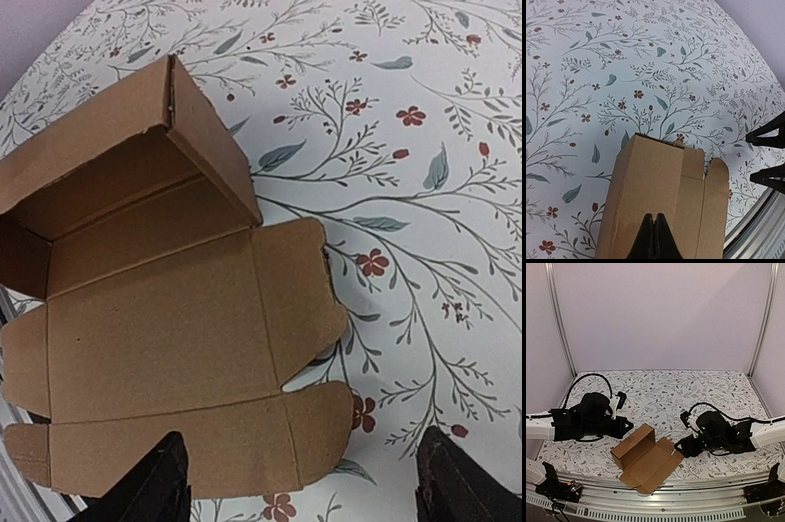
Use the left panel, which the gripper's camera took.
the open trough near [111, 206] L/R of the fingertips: left
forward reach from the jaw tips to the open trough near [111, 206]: 169 millimeters
